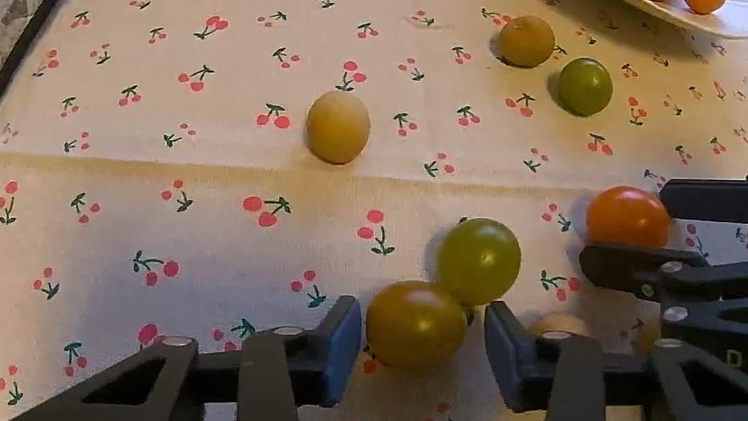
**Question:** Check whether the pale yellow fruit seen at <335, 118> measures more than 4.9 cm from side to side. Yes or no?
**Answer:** No.

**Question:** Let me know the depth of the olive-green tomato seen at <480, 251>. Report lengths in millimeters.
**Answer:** 171

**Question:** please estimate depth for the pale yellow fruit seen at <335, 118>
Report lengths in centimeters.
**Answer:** 19.0

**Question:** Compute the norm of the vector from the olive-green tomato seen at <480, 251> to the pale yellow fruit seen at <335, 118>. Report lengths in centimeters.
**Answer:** 7.3

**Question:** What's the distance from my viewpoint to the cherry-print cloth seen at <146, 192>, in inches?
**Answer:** 7.0

